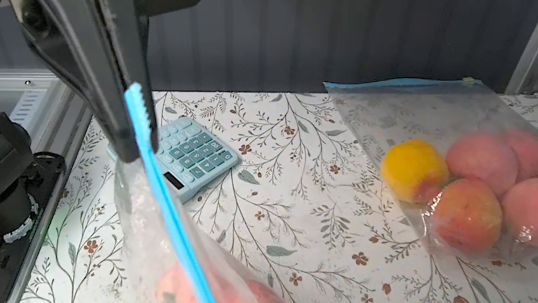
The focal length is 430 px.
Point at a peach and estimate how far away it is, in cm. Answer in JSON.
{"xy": [467, 214], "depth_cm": 44.9}
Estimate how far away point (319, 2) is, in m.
0.661
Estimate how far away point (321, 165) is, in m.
0.587
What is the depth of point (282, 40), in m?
0.707
